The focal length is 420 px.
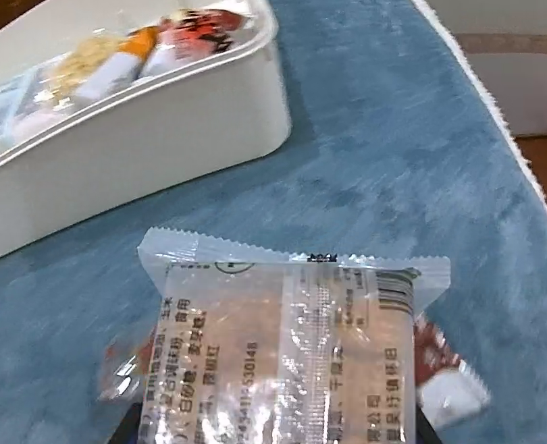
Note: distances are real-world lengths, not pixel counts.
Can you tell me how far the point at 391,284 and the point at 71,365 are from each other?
0.641 feet

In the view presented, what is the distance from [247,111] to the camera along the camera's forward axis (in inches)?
8.40

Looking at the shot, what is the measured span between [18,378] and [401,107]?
1.002 feet

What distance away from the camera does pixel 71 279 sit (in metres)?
0.244

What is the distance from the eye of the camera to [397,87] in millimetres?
266

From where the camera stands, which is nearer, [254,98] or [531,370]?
[531,370]

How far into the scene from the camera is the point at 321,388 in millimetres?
94

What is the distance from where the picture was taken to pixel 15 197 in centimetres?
22.2

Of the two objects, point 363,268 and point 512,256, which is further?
point 512,256

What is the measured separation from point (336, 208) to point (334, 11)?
210 millimetres

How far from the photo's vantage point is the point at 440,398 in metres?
0.151

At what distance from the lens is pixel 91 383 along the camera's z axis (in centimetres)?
20.5

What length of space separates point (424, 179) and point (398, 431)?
0.164 metres

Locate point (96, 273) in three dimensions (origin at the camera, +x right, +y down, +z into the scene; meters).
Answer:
(-0.111, 0.029, 0.241)

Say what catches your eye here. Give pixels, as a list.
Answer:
- clear wrapped cake packet [285, 376]

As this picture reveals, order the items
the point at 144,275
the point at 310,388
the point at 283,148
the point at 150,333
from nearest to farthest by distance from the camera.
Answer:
the point at 310,388
the point at 150,333
the point at 144,275
the point at 283,148

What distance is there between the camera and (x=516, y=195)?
20.6 cm

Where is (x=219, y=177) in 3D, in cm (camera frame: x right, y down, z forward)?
(-3.3, -2.8, 25.4)
